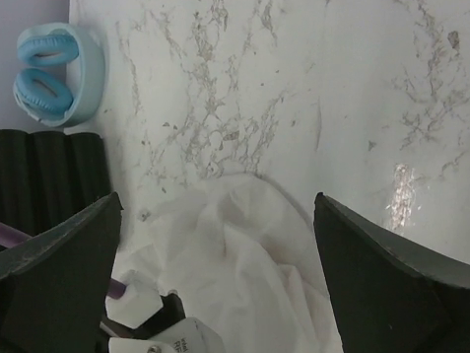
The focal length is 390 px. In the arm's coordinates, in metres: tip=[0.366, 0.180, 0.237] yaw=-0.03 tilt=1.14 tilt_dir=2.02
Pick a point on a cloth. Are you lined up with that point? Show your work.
Cloth: pixel (260, 261)
Spot straight below the gripper: (415, 191)
Offset right in the image ≈ -0.121 m
Offset up in the image ≈ -0.064 m
Image right, in the arm's axes = (cos(yaw), sin(yaw)) = (cos(-0.03), sin(-0.03)) = (1.000, -0.030)
Image up, in the arm's axes = (-sin(yaw), cos(yaw)) = (0.030, 1.000)
Move = offset right × image right + offset up × image up = -0.121 × (1.000, -0.030) + (-0.064) × (0.030, 1.000) = (-0.123, -0.060) m
Goal = tip + move = (0.366, 0.180) + (-0.123, -0.060) = (0.243, 0.120) m
Distance to move = √((-0.123)² + (-0.060)²) = 0.137 m
Lined up (within 0.02 m)? 0.137 ≥ 0.02, so no
